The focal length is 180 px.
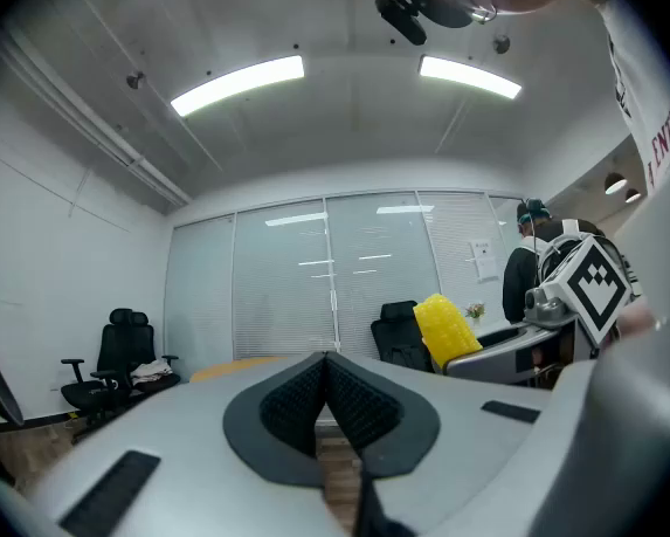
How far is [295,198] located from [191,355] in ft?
7.36

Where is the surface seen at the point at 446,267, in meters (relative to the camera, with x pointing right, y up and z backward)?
(1.165, 0.011, -1.696)

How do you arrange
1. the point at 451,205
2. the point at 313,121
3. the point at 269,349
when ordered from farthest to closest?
the point at 313,121, the point at 451,205, the point at 269,349

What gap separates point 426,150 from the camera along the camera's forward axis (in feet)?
6.83

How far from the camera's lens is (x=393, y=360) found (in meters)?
1.25

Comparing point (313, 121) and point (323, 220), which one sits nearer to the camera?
point (323, 220)

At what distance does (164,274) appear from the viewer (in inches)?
70.81

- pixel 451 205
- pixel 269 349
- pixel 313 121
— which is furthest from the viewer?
pixel 313 121

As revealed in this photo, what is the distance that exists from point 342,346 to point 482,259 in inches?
71.33

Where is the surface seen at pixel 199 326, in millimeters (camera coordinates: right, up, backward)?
(-1548, -680, -1651)

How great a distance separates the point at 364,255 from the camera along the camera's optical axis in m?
1.76

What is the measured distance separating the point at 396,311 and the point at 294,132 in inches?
108.02

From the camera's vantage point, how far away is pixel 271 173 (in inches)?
81.23

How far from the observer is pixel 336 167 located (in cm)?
203.5

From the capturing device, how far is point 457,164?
2.02 metres

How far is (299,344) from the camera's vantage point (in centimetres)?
158.1

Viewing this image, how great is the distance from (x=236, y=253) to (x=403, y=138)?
9.017 feet

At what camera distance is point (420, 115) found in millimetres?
2001

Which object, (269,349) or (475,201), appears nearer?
(269,349)

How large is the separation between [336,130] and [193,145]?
7.223ft

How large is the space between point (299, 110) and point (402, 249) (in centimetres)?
227.0

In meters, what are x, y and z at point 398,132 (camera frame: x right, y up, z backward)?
(0.961, 2.008, -2.175)
